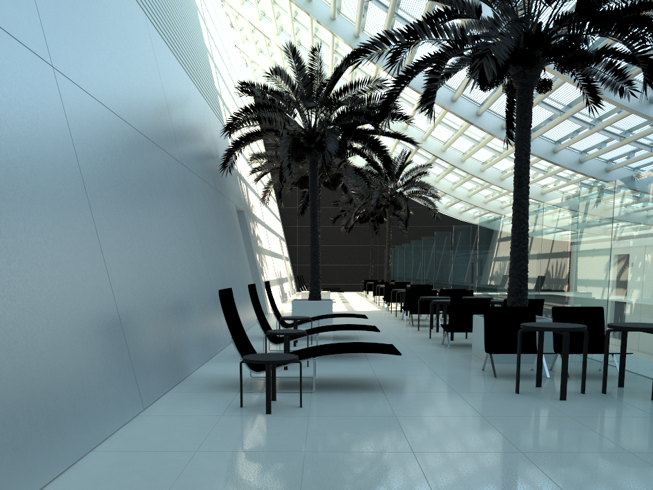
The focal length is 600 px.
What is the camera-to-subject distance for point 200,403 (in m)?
6.01

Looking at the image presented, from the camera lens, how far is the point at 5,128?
4.53m

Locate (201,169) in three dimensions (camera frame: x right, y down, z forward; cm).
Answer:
(-258, -152, 1284)

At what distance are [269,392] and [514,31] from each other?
5489 mm

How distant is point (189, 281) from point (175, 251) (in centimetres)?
60

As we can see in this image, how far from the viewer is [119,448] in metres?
4.44

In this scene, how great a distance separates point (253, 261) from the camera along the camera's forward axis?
62.3ft

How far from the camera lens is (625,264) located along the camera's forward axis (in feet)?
27.7

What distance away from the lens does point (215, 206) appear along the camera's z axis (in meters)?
13.6

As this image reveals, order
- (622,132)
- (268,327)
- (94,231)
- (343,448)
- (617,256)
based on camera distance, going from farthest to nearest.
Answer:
(622,132) > (268,327) > (617,256) > (94,231) > (343,448)

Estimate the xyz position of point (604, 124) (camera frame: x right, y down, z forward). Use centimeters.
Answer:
(763, -325, 1749)

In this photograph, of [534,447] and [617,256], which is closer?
[534,447]

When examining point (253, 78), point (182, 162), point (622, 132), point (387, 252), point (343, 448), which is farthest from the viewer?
point (253, 78)

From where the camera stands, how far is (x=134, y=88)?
28.9 feet

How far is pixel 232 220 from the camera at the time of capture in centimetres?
1580

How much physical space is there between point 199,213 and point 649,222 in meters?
7.33

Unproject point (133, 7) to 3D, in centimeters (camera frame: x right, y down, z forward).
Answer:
(-301, -361, 1010)

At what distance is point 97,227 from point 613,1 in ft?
26.8

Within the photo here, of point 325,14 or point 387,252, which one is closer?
point 325,14

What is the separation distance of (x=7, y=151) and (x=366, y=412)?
12.1 ft

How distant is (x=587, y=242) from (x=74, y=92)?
697cm

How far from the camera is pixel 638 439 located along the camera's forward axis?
4.72 metres

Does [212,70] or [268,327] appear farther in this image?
[212,70]
